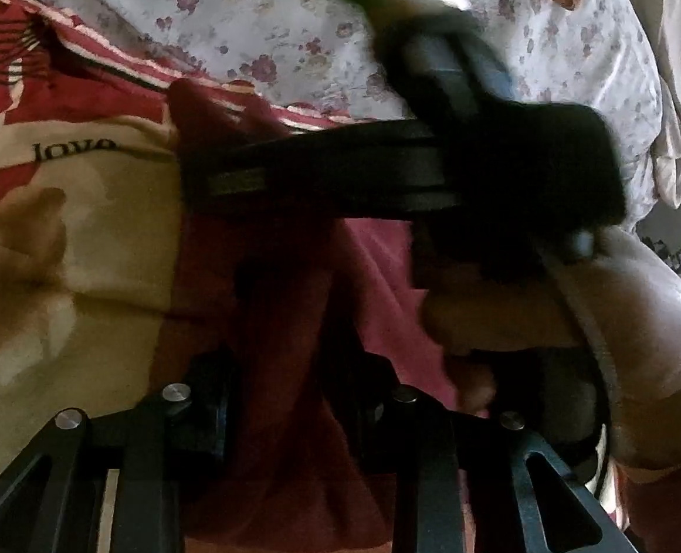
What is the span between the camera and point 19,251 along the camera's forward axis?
0.355 ft

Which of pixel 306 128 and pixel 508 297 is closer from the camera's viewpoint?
pixel 508 297

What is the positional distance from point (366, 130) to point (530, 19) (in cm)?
47.1

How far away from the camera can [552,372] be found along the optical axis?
0.098 metres

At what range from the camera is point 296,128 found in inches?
11.58

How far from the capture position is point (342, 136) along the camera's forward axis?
2.84 inches

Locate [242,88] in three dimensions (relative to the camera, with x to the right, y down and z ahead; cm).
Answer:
(-7.9, -15.7, 26.4)

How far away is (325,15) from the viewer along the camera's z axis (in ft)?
0.870

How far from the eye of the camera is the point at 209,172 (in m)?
0.094

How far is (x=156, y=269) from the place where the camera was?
0.154 m

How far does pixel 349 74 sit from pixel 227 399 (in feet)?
1.014

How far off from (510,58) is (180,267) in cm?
44.0

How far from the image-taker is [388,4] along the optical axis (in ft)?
0.222

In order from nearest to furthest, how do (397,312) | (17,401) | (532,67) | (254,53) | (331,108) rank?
(17,401), (397,312), (254,53), (331,108), (532,67)

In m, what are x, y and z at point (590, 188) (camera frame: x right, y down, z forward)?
(0.050, -0.015, 0.057)

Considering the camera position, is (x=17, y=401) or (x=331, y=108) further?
(x=331, y=108)

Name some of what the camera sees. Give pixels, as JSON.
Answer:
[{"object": "maroon garment", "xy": [287, 326]}]

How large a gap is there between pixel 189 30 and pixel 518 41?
0.386 m
